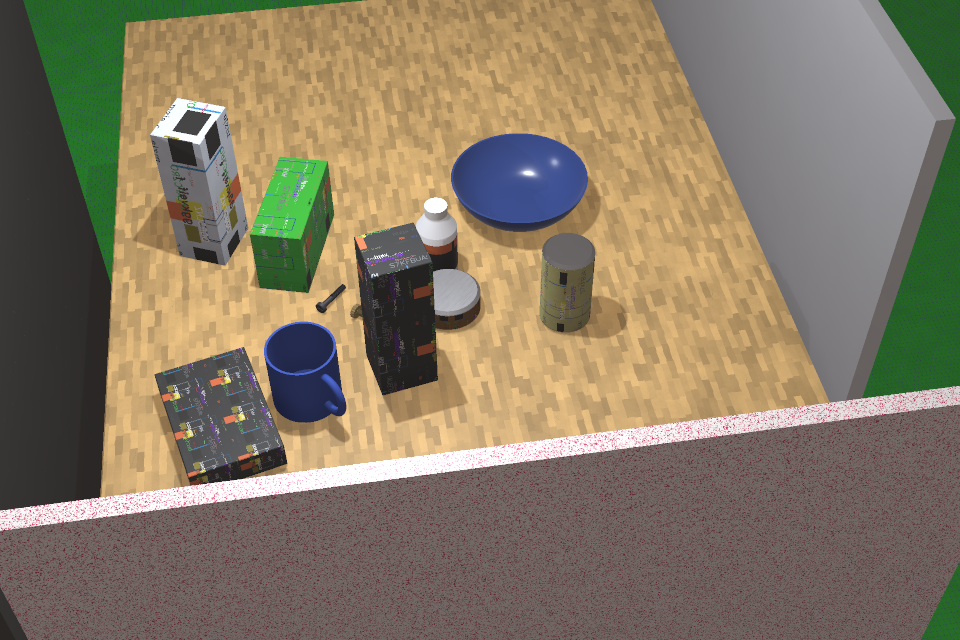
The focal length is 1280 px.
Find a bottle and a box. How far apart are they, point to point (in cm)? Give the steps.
Bottle: at (439, 234), depth ≈ 165.4 cm
Box: at (292, 224), depth ≈ 165.0 cm
Difference across the image ≈ 19.0 cm
Depth difference = 165.4 − 165.0 = 0.4 cm
Total distance = √(difference across the image² + depth difference²) = √(19.0² + 0.4²) = 19.0 cm
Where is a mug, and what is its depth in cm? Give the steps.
Location: (306, 388)
Edge pixels: (295, 322), (312, 421)
Apparent span = √((312 − 295)² + (421 − 322)²) = 100 px
Actual span ≈ 12.2 cm
Depth = focal length × actual span ÷ apparent span = 1280 × 12.2 ÷ 100 = 156.2 cm
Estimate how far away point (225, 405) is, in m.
1.53
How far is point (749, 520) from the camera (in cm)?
119.6
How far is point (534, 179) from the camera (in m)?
1.85
